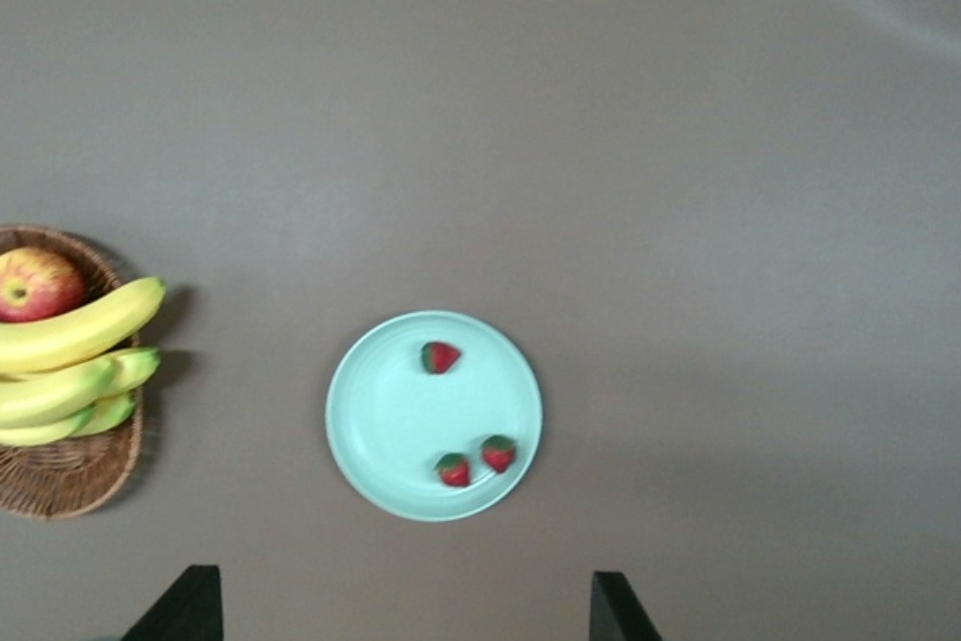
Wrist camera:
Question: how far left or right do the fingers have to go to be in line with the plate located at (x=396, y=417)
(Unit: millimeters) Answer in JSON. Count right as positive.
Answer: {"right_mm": -39}

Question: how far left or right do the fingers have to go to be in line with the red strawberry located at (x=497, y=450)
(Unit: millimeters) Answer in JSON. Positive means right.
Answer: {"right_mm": 57}

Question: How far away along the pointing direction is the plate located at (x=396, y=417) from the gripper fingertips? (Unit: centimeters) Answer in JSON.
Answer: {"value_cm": 44.4}

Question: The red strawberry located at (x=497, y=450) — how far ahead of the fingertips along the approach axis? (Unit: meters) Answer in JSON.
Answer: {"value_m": 0.416}

